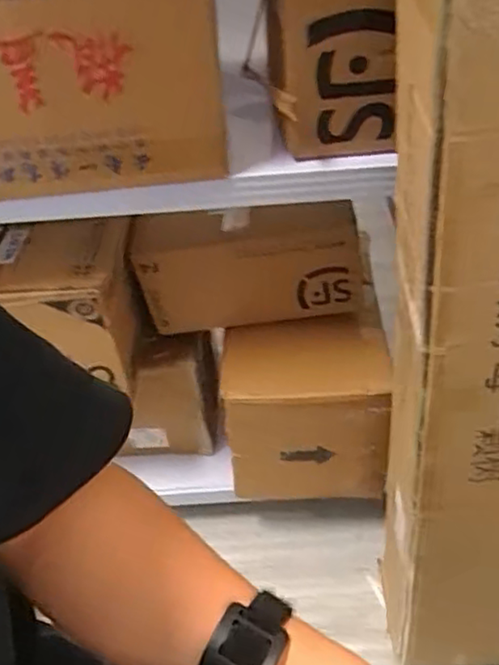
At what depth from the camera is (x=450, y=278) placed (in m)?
0.59

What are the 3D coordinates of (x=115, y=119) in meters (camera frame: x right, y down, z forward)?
(-0.161, -0.256, 0.751)

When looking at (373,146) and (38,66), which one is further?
(373,146)

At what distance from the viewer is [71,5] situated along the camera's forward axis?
2.128ft

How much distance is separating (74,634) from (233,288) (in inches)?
33.36

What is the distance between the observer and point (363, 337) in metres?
1.20

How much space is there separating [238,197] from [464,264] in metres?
0.37

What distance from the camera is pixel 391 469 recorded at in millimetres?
1225

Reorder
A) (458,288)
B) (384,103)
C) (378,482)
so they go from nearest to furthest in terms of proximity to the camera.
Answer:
1. (458,288)
2. (384,103)
3. (378,482)

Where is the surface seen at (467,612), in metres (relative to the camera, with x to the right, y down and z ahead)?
(0.415, 0.530, 1.247)

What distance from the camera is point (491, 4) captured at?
428 mm

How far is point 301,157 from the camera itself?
83.2 cm

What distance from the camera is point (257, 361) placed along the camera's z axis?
4.002 ft

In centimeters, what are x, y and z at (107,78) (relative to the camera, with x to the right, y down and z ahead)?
(-16.3, -29.2, 71.6)

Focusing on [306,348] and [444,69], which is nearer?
[444,69]

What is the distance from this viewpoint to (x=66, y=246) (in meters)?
0.97

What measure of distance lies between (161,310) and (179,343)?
0.269 ft

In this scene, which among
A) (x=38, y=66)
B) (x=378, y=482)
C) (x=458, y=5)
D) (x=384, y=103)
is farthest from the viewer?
(x=378, y=482)

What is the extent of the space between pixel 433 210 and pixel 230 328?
2.309 feet

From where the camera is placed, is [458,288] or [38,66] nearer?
[458,288]

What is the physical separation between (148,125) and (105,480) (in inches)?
20.30

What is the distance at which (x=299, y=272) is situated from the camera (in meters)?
1.14

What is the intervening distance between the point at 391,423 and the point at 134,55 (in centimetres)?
73.5
